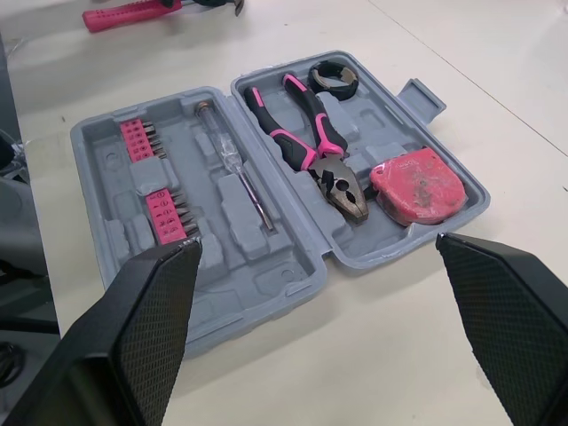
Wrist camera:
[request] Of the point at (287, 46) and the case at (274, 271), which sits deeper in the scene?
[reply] the point at (287, 46)
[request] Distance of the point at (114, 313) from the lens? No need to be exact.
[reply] 6 centimeters
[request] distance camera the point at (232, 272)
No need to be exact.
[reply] 21 centimeters
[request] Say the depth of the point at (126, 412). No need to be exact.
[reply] 6 centimeters
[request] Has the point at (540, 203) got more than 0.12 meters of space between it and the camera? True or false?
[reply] true
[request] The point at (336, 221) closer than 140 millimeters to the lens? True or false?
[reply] false
